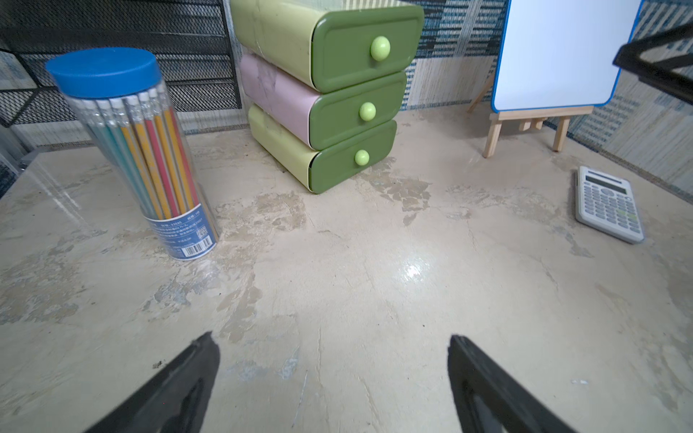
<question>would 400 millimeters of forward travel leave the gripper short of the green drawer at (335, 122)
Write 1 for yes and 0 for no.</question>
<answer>0</answer>
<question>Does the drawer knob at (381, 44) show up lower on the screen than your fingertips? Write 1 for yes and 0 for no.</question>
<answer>0</answer>
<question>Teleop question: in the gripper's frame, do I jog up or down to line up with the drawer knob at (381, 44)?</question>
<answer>up</answer>
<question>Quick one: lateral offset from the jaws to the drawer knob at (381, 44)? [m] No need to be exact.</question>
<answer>0.05 meters to the right</answer>
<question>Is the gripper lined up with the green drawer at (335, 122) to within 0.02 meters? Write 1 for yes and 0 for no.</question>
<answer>0</answer>
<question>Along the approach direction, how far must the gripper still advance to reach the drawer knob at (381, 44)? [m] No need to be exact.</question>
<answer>approx. 0.27 meters</answer>
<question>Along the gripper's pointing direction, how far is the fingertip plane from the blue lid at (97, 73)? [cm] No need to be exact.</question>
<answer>approx. 13 centimeters</answer>
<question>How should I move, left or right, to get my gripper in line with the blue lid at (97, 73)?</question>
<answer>left</answer>
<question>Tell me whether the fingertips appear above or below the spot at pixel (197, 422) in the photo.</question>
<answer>above</answer>
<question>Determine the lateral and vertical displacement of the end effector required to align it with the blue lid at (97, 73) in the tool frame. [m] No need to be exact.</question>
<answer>0.16 meters to the left, 0.09 meters up</answer>
